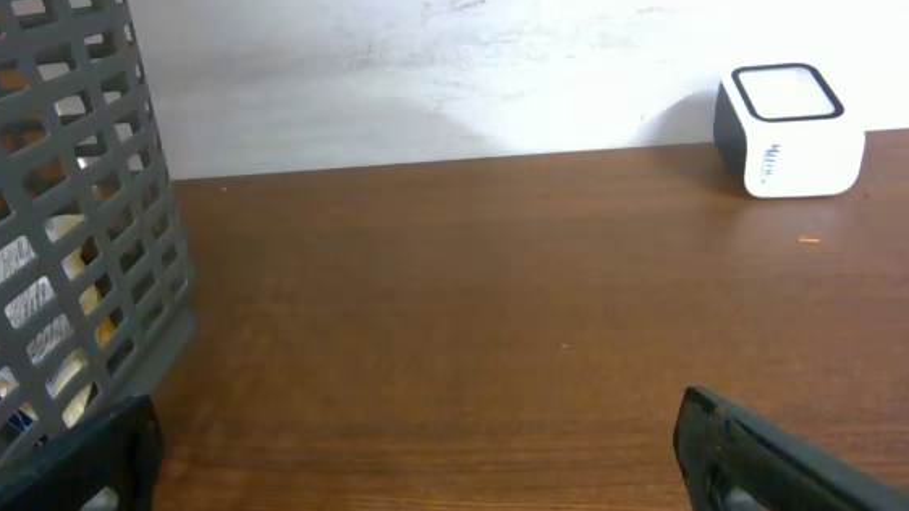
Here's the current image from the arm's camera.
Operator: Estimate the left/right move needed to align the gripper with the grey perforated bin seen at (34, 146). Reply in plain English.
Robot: The sideways correction needed to align the end effector with the grey perforated bin seen at (34, 146) is 18.2 cm to the left.
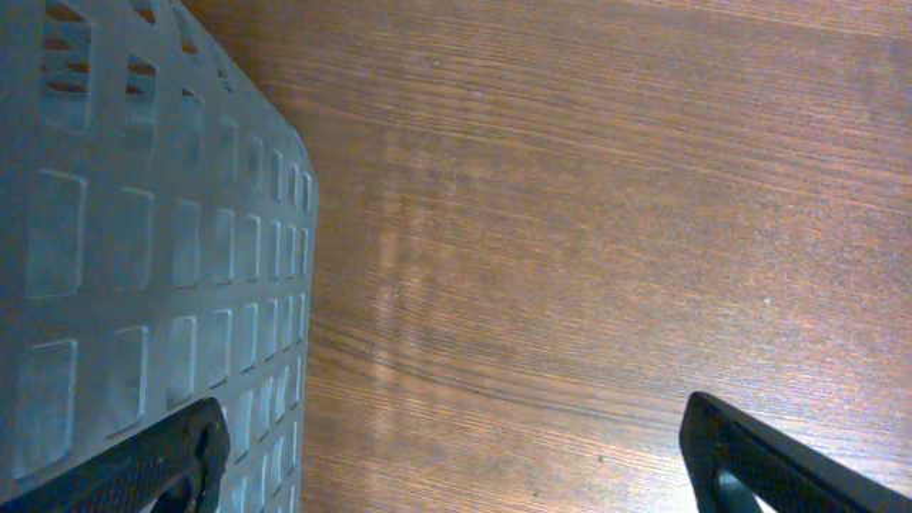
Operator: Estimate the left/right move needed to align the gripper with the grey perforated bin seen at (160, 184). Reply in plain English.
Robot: The sideways correction needed to align the end effector with the grey perforated bin seen at (160, 184) is 8.2 cm to the left.
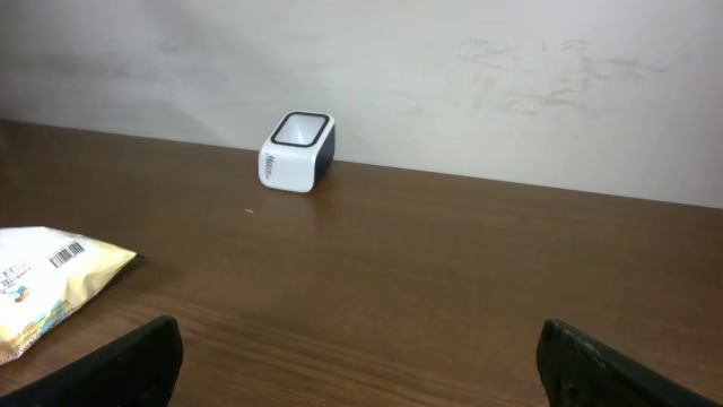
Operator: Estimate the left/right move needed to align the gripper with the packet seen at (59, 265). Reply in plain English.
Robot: The sideways correction needed to align the end effector with the packet seen at (59, 265) is 26.1 cm to the left.
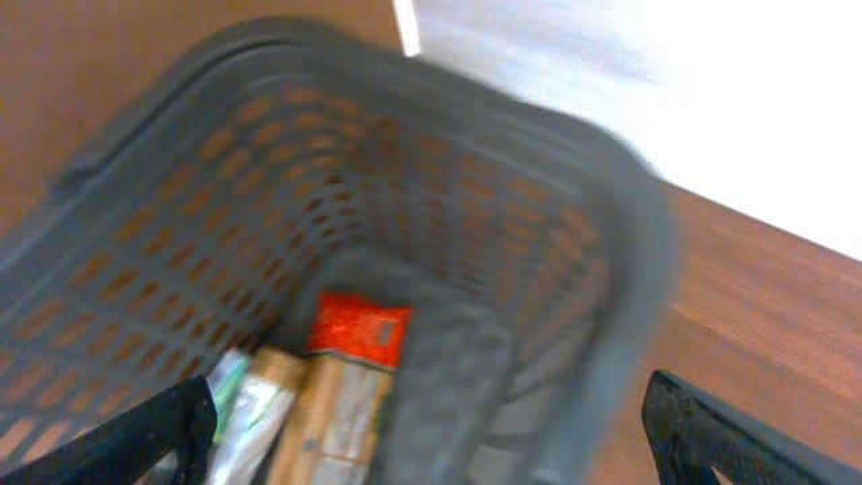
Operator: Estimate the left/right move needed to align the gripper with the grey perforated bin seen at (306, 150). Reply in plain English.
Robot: The sideways correction needed to align the end effector with the grey perforated bin seen at (306, 150) is 10.4 cm to the left.
